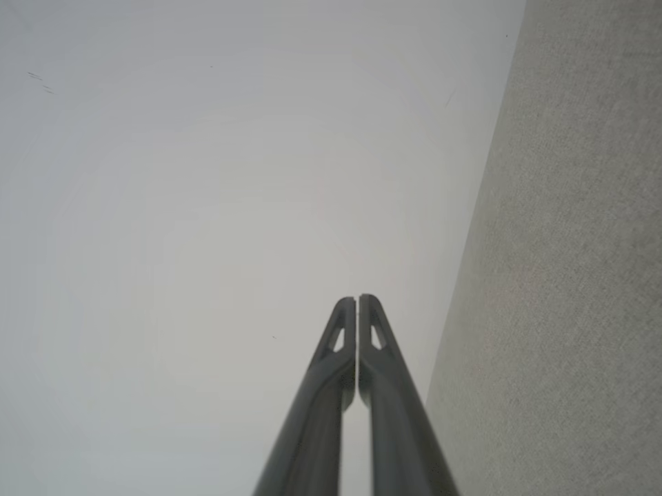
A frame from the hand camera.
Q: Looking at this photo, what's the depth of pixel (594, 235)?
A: 18.2 cm or so.
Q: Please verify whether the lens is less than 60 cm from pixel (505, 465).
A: yes
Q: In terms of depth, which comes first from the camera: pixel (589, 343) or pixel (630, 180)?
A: Looks like pixel (630, 180).
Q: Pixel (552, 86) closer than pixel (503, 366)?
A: yes
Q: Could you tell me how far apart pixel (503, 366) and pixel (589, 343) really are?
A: Close to 11.3 cm.
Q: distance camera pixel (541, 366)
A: 22.9 cm.
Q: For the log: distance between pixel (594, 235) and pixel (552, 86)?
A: The distance is about 12.1 cm.
